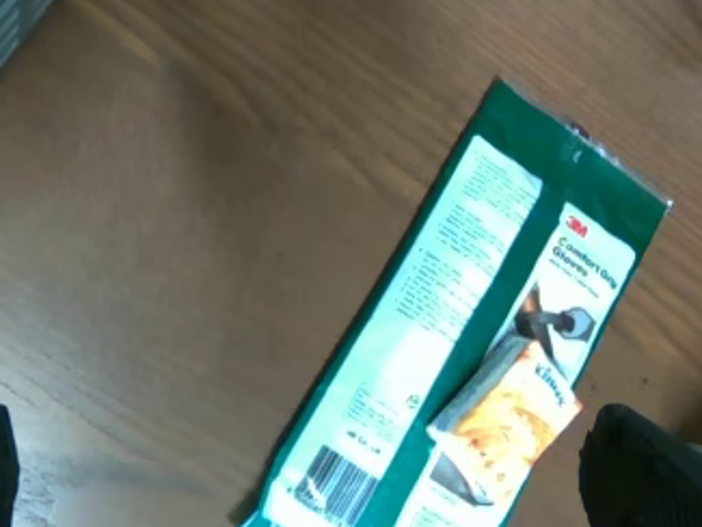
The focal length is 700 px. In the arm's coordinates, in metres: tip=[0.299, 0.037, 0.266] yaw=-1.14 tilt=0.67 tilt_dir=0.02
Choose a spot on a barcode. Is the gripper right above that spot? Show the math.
Barcode: pixel (333, 493)
Spot straight below the gripper: (137, 334)
Error right in the image ≈ 0.101 m
Error up in the image ≈ -0.080 m
Image right, in the arm's axes = (cos(yaw), sin(yaw)) = (cos(-1.14), sin(-1.14)) = (0.418, -0.909)
Image up, in the arm's axes = (-sin(yaw), cos(yaw)) = (0.909, 0.418)
Move = error right × image right + error up × image up = 0.101 × (0.418, -0.909) + (-0.080) × (0.909, 0.418) = (-0.031, -0.125) m
New position = tip + move = (0.299, 0.037) + (-0.031, -0.125) = (0.268, -0.088) m
Length of the move = √((-0.031)² + (-0.125)²) = 0.129 m
Lined up (within 0.02 m)? 0.129 ≥ 0.02, so no
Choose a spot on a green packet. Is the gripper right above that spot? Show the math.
Green packet: pixel (536, 223)
Spot straight below the gripper: (137, 334)
Error right in the image ≈ 0.227 m
Error up in the image ≈ 0.064 m
Image right, in the arm's axes = (cos(yaw), sin(yaw)) = (cos(-1.14), sin(-1.14)) = (0.418, -0.909)
Image up, in the arm's axes = (-sin(yaw), cos(yaw)) = (0.909, 0.418)
Move = error right × image right + error up × image up = 0.227 × (0.418, -0.909) + 0.064 × (0.909, 0.418) = (0.153, -0.180) m
New position = tip + move = (0.299, 0.037) + (0.153, -0.180) = (0.452, -0.143) m
Length of the move = √(0.153² + (-0.180)²) = 0.236 m
Lined up (within 0.02 m)? 0.236 ≥ 0.02, so no
